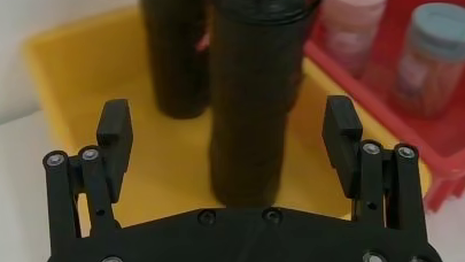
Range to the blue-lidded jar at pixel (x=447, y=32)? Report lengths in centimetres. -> About 32.8 cm from the camera.
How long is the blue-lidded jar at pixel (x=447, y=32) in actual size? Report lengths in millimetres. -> 90 mm or so.
